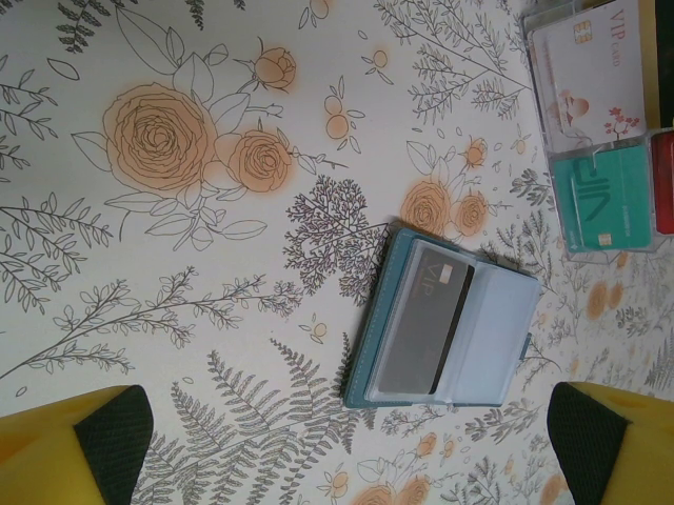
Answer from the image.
An arrow in the image starts at the teal card near [606, 206] and ends at the dark grey card near [421, 331]. Ignoring vertical movement, which way does it point, left or right? Left.
Would a rightward sideways sweep of the gripper, in the camera's view, be the direction that could clip the teal card near [606, 206]? Yes.
